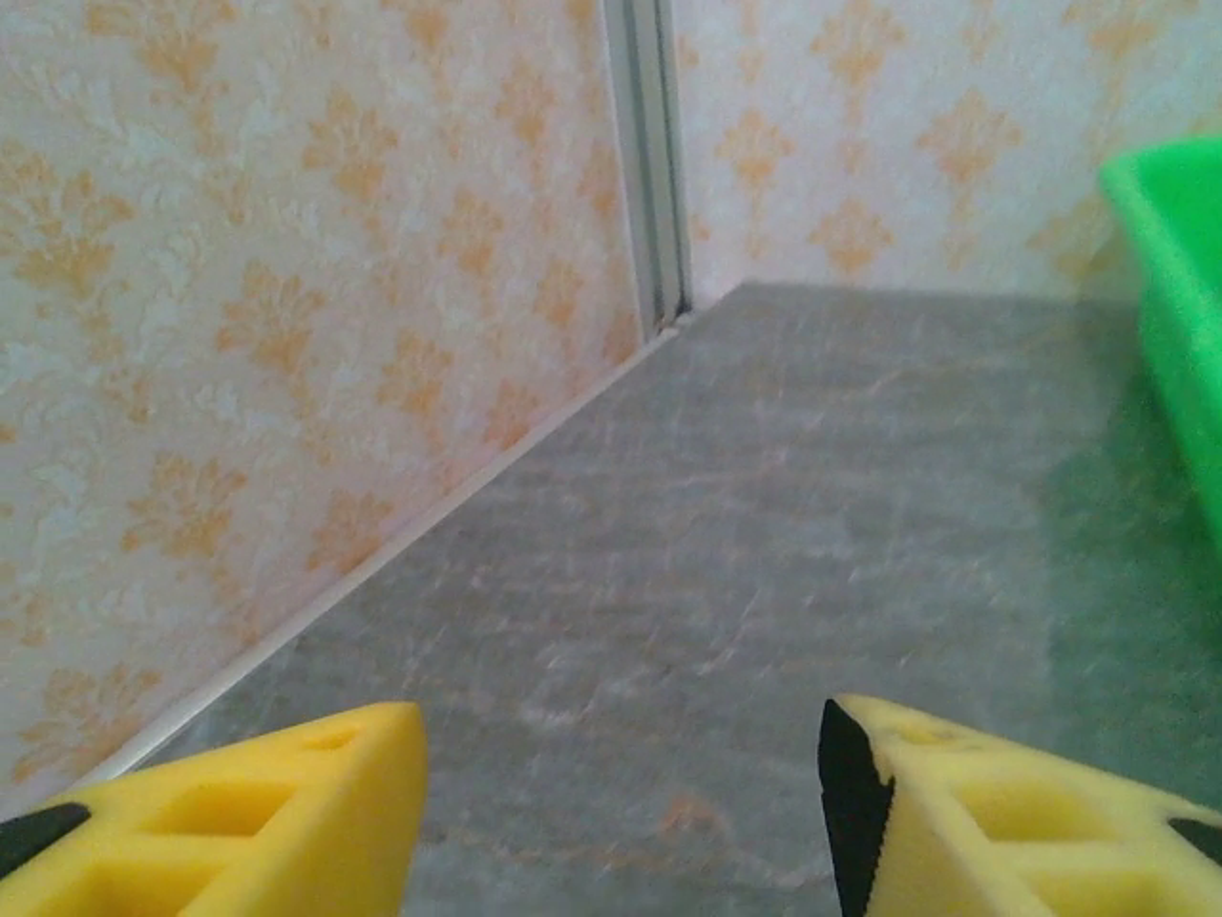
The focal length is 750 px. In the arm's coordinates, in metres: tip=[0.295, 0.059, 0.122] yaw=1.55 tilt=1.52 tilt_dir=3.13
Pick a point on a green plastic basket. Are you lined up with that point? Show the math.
Green plastic basket: pixel (1165, 190)
Going straight down, the gripper lands: below the picture
Offset right in the picture ≈ 0.281 m
Offset up in the picture ≈ 0.338 m
Picture right, in the arm's axes = (cos(yaw), sin(yaw)) = (cos(1.55), sin(1.55)) = (0.021, 1.000)
Picture up, in the arm's axes = (-sin(yaw), cos(yaw)) = (-1.000, 0.021)
Move = offset right × picture right + offset up × picture up = 0.281 × (0.021, 1.000) + 0.338 × (-1.000, 0.021) = (-0.332, 0.288) m
Goal = tip + move = (0.295, 0.059) + (-0.332, 0.288) = (-0.037, 0.347) m
Length of the move = √((-0.332)² + 0.288²) = 0.440 m
Lined up (within 0.02 m)? 0.440 ≥ 0.02, so no
